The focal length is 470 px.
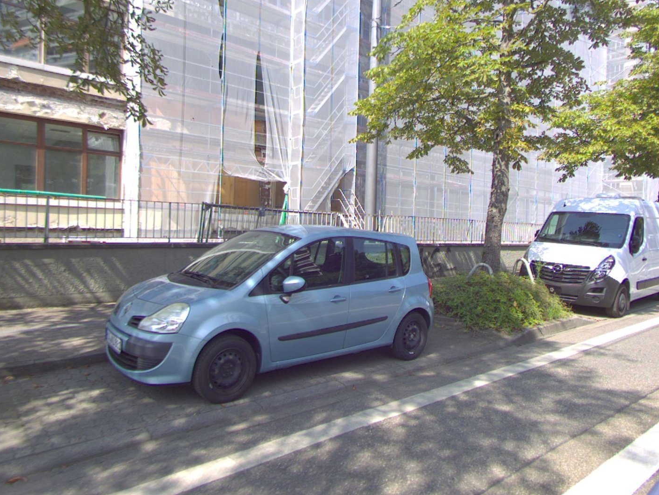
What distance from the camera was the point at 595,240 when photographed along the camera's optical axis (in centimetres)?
994

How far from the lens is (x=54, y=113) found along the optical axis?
590 inches

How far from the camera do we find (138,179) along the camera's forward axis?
15.3m

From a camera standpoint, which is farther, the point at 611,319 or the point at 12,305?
the point at 611,319

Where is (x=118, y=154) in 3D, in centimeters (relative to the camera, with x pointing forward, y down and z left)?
(1655, -322, 764)

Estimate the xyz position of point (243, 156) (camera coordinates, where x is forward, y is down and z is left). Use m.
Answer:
(17.91, -3.40, 3.33)

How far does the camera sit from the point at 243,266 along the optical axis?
4.61 metres

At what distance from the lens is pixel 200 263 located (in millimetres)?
5326

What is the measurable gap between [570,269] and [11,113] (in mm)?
16175

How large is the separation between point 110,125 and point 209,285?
14.1m

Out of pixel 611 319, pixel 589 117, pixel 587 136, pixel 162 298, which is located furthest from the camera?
pixel 587 136

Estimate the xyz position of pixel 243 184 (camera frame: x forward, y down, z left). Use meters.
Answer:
(19.95, -2.60, 3.71)

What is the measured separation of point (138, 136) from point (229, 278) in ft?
46.9

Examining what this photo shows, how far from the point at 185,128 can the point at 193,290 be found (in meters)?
15.0

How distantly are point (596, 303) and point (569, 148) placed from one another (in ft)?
25.6

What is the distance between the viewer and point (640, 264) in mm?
9937

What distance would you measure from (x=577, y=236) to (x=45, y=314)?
1025cm

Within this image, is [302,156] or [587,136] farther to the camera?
[302,156]

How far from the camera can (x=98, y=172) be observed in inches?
794

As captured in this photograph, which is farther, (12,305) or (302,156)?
(302,156)

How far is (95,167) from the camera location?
20579mm

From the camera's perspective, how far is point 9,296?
22.8 feet

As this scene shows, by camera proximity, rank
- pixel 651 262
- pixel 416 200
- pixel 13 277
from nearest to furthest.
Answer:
pixel 13 277 < pixel 651 262 < pixel 416 200
